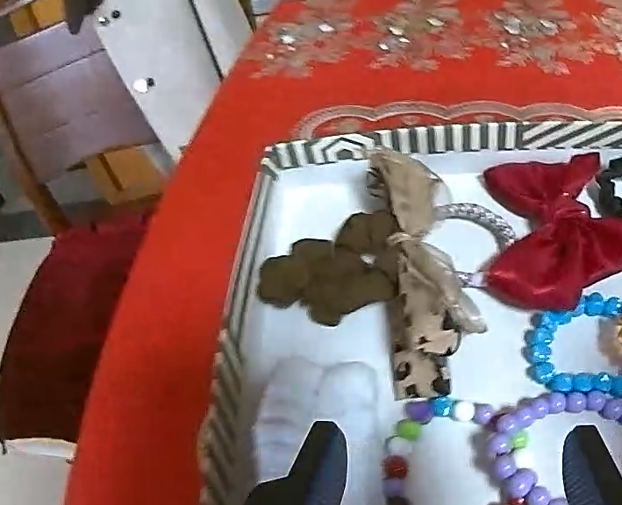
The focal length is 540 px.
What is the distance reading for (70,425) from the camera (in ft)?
2.144

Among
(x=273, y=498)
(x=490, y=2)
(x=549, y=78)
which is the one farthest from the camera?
(x=490, y=2)

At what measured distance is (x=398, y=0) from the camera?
0.511m

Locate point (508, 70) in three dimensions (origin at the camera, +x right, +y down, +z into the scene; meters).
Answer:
(0.147, -0.147, 0.390)

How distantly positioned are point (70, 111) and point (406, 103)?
0.664 meters

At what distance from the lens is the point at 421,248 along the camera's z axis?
24.5cm

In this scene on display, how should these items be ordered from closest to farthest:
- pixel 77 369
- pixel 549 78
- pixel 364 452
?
pixel 364 452
pixel 549 78
pixel 77 369

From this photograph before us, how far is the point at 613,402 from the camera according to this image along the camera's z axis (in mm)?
199

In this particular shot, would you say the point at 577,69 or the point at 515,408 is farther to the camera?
the point at 577,69

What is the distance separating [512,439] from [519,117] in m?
0.238

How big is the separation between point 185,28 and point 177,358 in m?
0.611

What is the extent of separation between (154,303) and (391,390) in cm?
15.4

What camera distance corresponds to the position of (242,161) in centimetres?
37.9

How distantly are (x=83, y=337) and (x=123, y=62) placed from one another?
0.408 m

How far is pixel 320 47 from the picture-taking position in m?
0.470

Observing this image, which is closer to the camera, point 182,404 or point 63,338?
point 182,404

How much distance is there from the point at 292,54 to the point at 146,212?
0.515 m

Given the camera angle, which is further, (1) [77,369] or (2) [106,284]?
(2) [106,284]

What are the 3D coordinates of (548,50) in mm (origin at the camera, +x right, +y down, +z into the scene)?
(189, -176, 402)

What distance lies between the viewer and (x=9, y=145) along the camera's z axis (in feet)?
2.743

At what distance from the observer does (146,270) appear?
33.3 centimetres

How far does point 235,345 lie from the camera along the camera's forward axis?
243mm

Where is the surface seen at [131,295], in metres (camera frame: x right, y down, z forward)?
(-0.113, 0.024, 0.323)
